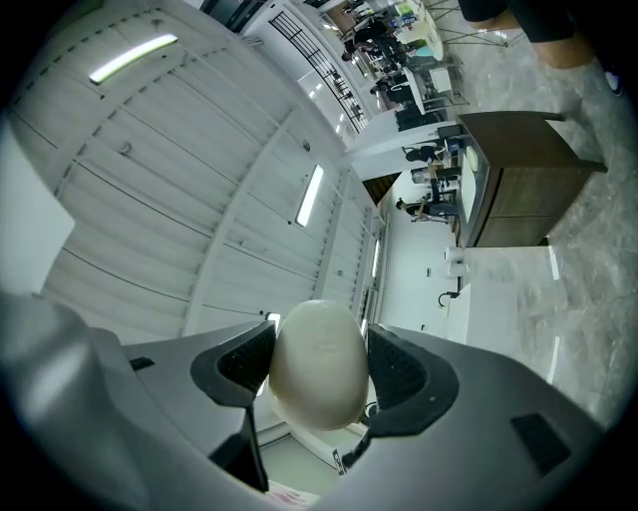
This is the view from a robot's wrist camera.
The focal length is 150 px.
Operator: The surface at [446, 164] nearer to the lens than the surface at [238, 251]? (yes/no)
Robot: no
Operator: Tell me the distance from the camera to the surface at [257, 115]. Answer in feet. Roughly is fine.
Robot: 6 ft
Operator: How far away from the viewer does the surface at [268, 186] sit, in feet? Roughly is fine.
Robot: 6 ft
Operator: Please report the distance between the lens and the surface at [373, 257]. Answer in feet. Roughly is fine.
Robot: 15 ft
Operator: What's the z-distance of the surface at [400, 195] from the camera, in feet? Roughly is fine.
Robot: 18 ft
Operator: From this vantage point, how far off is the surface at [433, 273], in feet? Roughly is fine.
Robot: 14 ft
